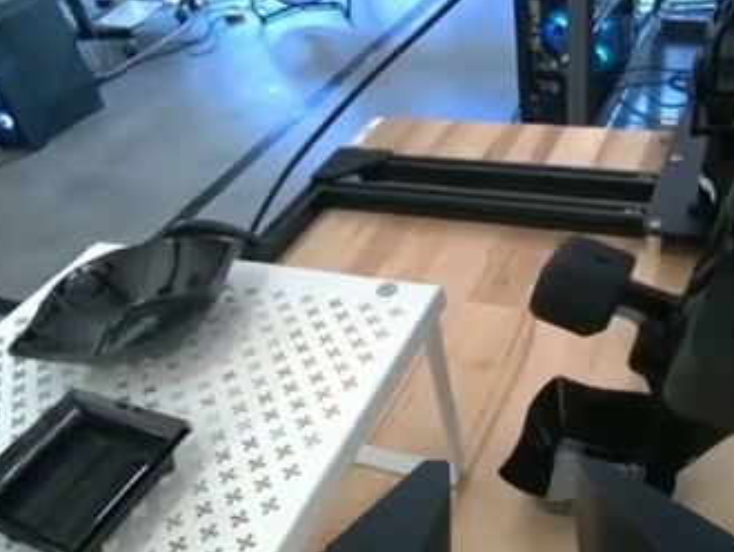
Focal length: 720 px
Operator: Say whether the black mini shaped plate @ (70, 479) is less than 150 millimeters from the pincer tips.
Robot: nope
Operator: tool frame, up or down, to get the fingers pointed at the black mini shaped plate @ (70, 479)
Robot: down
